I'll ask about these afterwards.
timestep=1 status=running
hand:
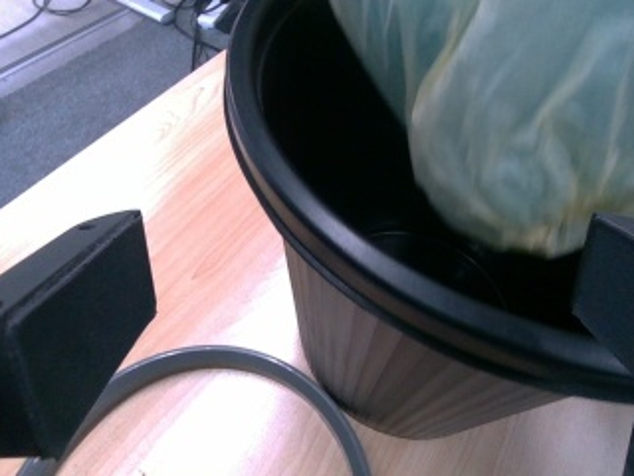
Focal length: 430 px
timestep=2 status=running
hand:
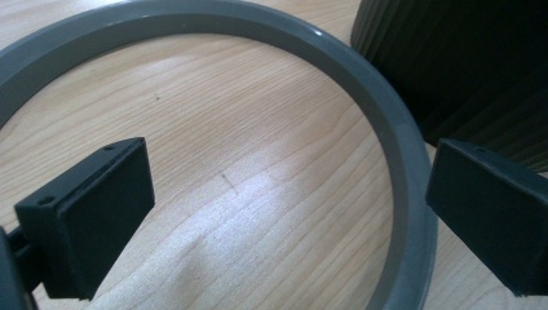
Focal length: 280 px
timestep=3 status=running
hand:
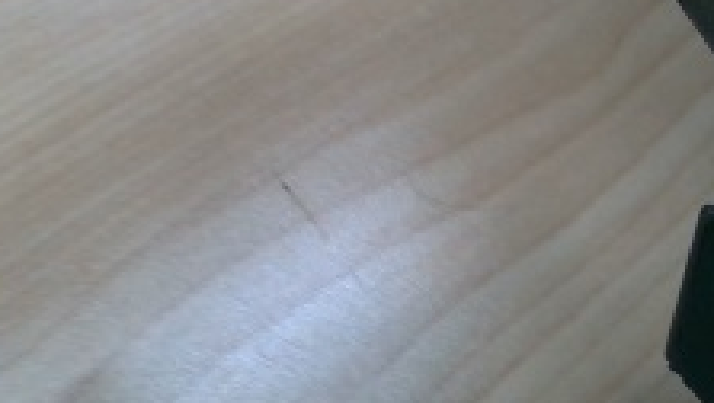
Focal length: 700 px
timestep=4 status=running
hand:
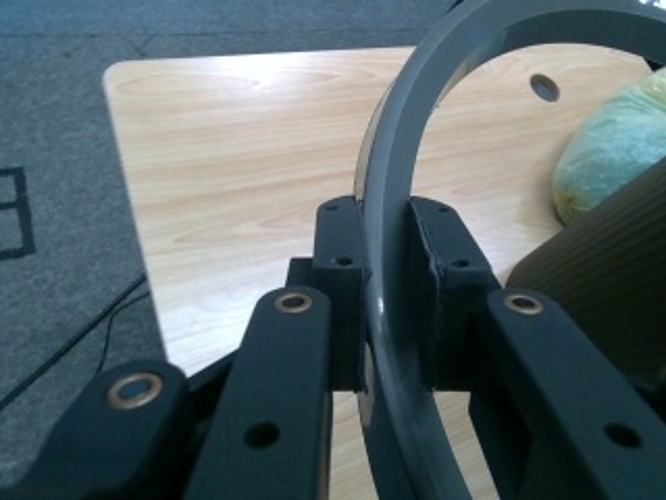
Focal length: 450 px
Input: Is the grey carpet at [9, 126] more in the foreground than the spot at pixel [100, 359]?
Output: no
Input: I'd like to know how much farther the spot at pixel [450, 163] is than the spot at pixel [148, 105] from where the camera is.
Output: 2.7 inches
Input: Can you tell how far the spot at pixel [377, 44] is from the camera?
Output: 58.6 inches
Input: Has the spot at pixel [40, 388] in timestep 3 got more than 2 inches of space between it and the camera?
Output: yes
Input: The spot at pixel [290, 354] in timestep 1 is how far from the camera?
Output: 14.6 inches
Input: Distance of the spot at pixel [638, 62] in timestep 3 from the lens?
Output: 6.5 inches
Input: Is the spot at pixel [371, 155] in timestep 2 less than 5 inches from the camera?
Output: no
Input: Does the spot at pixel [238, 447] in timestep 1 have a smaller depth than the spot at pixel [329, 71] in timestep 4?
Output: yes
